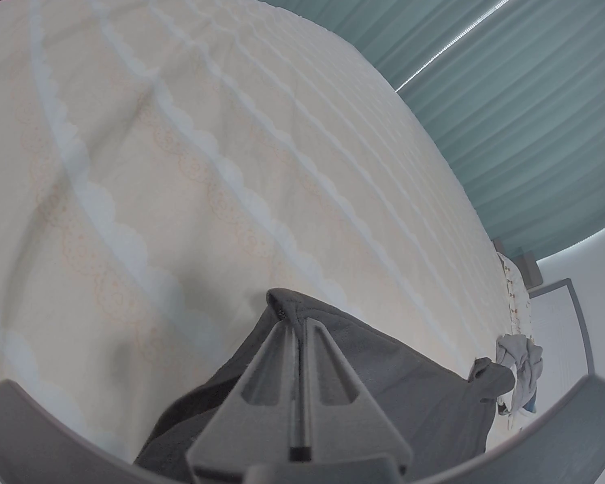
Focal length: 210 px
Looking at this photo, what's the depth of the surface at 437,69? Somewhere near 858 millimeters.
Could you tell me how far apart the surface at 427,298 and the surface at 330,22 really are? approx 1664 millimeters
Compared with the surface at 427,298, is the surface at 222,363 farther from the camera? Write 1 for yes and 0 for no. 0
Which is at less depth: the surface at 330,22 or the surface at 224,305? The surface at 224,305, I think.
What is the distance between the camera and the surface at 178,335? Close to 90 millimeters.
